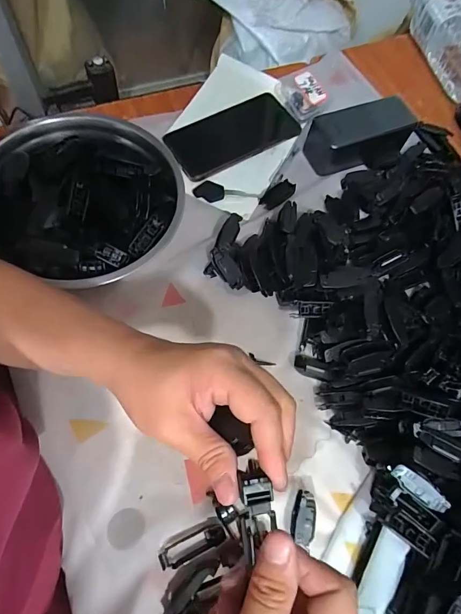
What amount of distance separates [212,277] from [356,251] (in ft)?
0.546

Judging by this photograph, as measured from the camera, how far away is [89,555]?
0.943 feet

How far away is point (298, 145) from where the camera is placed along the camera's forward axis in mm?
480

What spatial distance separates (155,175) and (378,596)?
0.425 meters

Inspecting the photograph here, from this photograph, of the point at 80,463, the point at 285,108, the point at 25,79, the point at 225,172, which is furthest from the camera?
the point at 25,79

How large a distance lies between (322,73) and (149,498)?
0.582 meters

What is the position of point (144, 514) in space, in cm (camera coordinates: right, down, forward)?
(-7.5, 18.2, 30.7)

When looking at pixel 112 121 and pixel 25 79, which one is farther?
pixel 25 79

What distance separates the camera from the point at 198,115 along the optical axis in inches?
18.79

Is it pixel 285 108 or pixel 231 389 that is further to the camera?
pixel 285 108

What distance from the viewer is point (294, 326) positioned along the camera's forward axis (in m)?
0.387

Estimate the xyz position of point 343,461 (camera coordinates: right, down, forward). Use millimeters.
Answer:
(110, 150, 343)

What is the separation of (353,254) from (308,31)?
0.796 m

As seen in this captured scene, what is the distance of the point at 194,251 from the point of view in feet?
1.349

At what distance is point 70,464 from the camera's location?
0.311 m

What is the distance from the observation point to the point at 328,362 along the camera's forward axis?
0.362 metres

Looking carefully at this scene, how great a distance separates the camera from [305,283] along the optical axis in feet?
1.233

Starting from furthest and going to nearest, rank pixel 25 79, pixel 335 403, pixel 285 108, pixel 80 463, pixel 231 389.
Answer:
pixel 25 79 → pixel 285 108 → pixel 335 403 → pixel 80 463 → pixel 231 389

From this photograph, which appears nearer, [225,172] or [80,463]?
[80,463]

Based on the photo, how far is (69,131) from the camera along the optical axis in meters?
0.405

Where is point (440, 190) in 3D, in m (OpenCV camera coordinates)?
(0.245, -0.135, 0.436)

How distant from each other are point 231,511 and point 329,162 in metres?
0.419

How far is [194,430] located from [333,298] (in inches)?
9.36
